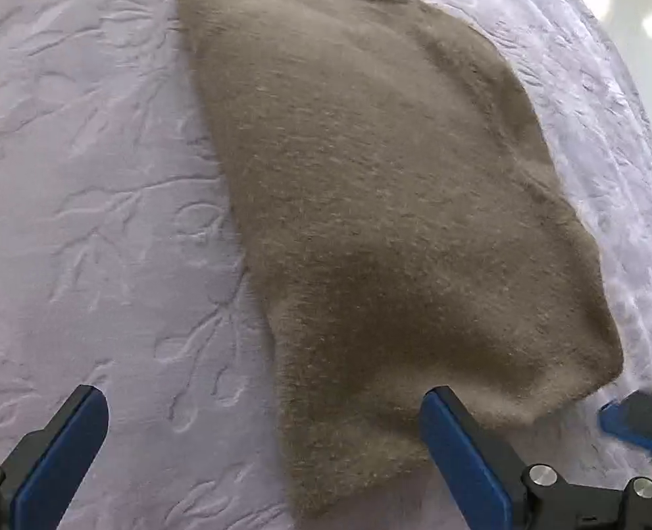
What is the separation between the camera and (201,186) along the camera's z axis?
17.6cm

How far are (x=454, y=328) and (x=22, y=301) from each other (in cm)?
18.5

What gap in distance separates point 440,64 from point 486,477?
22.7cm

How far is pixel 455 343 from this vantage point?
0.565 feet

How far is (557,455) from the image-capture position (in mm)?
220

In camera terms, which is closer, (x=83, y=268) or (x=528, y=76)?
(x=83, y=268)

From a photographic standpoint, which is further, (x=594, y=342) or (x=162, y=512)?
(x=594, y=342)

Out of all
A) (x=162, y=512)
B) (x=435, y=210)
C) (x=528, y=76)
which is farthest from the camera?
(x=528, y=76)

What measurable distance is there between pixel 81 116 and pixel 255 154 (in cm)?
9.3

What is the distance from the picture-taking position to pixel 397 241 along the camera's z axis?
0.16m

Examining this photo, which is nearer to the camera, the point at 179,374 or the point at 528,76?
the point at 179,374

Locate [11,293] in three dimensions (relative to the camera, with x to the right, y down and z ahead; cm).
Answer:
(-12.9, 1.2, 13.0)

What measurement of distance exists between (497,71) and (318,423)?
243 mm

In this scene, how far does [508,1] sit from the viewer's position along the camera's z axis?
367 mm

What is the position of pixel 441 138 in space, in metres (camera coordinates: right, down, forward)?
(0.061, -0.065, 0.198)

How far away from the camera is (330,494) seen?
0.14 meters

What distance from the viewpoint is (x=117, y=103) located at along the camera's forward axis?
0.17m

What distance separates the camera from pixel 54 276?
0.14 meters

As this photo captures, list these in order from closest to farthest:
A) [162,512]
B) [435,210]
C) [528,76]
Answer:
[162,512]
[435,210]
[528,76]

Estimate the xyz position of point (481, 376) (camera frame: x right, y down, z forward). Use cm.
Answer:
(7.5, 5.1, 17.8)

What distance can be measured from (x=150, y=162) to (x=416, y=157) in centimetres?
12.4

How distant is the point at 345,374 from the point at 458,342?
56 millimetres

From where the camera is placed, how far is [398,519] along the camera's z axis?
16.7 centimetres
